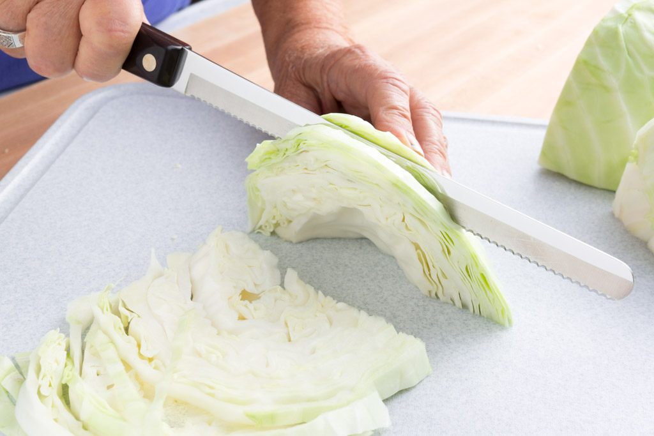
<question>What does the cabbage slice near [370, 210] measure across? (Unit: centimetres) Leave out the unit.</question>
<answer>4.9</answer>
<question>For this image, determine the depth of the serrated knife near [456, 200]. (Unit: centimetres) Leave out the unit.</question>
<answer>42.3</answer>
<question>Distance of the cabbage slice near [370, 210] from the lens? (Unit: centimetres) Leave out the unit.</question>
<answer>44.7</answer>
